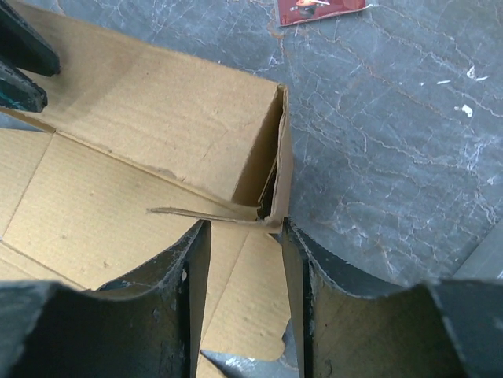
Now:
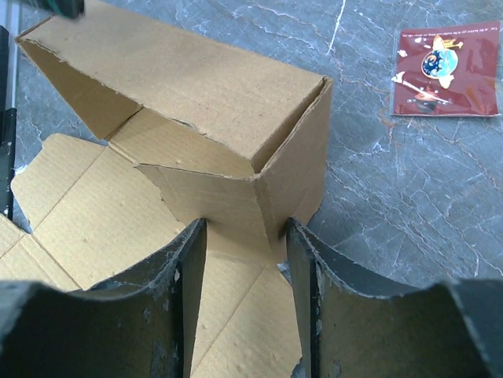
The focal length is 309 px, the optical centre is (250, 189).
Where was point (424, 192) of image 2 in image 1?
[318, 93]
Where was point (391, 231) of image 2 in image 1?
[297, 134]
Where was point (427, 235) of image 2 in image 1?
[326, 129]
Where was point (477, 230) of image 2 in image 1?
[362, 114]
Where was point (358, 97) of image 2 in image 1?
[247, 14]
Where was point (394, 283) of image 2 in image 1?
on the gripper
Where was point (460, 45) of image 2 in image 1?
out of view
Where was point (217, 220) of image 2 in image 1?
moved
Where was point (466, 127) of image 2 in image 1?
[343, 25]
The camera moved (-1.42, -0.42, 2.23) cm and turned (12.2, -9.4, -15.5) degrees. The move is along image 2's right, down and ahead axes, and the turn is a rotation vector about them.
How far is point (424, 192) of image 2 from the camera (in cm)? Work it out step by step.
Same point in image 1: (318, 93)
Lens distortion: small
With the camera's turn undone = (318, 93) rotated by (-12.2, 9.4, 15.5) degrees = (385, 186)
Disparity in x = 385 - 424 = -39 px
Pixels from centre = 385 - 250 = 135 px
Depth = (focal length * move right - pixels from centre * move ahead) / disparity = (309 * (-1.42) - 135 * 2.23) / (-39) = (-438.78 - 301.05) / (-39) = -739.83 / (-39) = 19.0 cm
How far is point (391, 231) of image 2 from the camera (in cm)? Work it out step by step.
Same point in image 1: (297, 134)
Lens distortion: small
With the camera's turn undone = (297, 134) rotated by (-12.2, 9.4, 15.5) degrees = (354, 221)
Disparity in x = 354 - 391 = -37 px
Pixels from centre = 354 - 250 = 104 px
Depth = (focal length * move right - pixels from centre * move ahead) / disparity = (309 * (-1.42) - 104 * 2.23) / (-37) = (-438.78 - 231.92) / (-37) = -670.7 / (-37) = 18.1 cm
